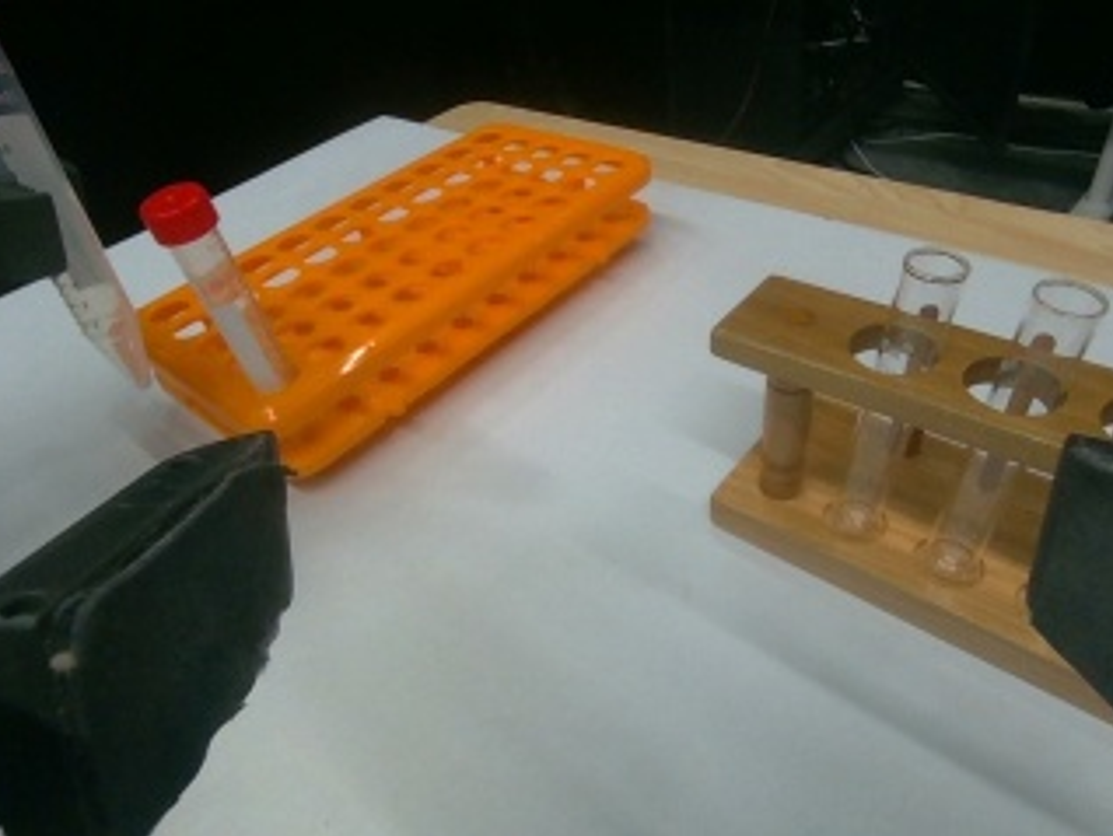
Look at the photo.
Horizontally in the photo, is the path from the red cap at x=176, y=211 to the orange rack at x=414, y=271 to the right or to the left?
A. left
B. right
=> B. right
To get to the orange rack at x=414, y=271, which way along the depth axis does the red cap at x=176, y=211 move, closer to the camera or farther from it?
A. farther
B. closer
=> A. farther
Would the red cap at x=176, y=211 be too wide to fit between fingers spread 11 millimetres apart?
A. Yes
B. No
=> A. Yes
